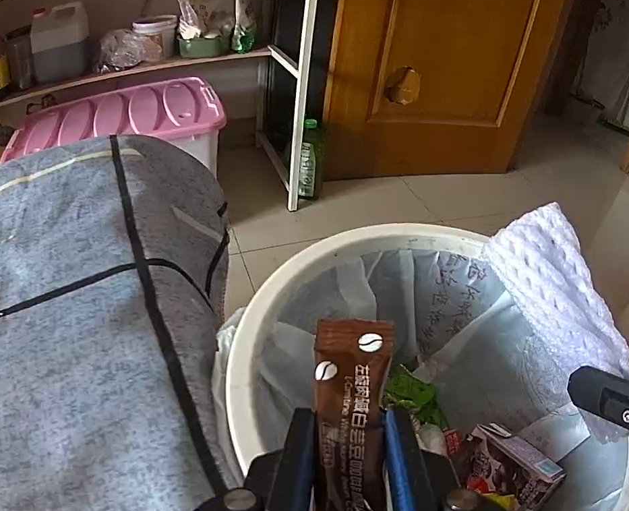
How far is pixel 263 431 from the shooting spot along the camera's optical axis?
0.535 ft

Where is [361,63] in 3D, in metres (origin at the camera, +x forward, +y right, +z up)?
(1.050, 0.116, 0.532)

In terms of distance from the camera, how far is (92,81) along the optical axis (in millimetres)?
922

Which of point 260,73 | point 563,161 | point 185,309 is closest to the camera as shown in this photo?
point 185,309

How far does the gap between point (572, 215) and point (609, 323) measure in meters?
1.494

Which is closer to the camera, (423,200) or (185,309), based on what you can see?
(185,309)

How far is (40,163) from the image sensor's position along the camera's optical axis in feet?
1.016

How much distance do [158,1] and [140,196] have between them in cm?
106.5

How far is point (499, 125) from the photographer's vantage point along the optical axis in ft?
4.311

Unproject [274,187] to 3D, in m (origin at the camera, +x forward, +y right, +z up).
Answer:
(1.225, -0.121, 0.203)

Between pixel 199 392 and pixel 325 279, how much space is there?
0.110 metres

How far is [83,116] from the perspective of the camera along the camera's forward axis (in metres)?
0.861

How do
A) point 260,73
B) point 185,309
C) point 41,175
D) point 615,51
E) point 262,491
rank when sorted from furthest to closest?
point 615,51 → point 260,73 → point 41,175 → point 185,309 → point 262,491

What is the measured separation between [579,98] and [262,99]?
2327 mm

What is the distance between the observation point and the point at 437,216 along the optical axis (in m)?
1.204

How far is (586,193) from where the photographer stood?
1.538 metres

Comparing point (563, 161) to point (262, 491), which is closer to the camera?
point (262, 491)

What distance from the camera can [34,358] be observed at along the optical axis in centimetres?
17.2

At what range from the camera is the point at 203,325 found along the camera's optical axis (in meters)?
0.219

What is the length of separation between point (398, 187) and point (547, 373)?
108.8 cm

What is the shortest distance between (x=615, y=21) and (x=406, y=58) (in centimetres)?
241.9

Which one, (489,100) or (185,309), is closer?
(185,309)

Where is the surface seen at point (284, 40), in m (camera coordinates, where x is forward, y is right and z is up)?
(1.067, -0.093, 0.613)
